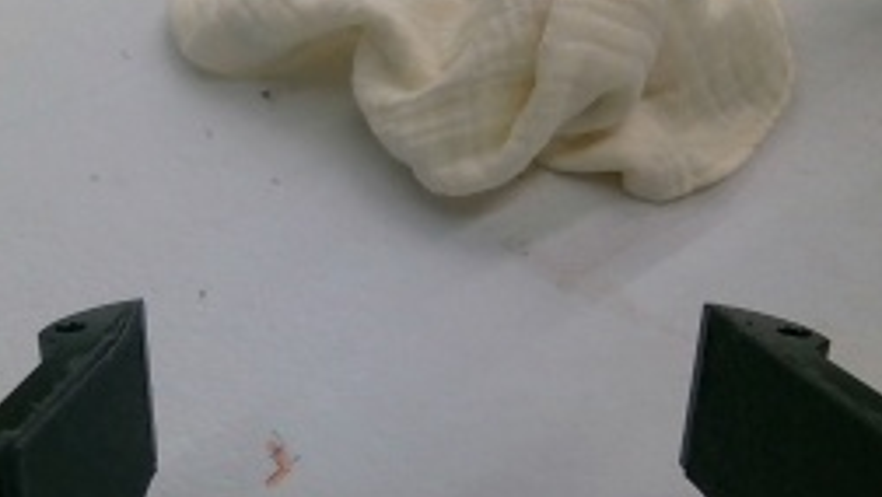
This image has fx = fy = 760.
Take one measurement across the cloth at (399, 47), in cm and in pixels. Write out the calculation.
Real size ≈ 20.5 cm
Edges: (180, 47), (785, 47)
Size in pixels = 785 − 180 = 605 px
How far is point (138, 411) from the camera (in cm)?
10.0
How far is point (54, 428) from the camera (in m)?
0.075
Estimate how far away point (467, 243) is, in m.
0.217
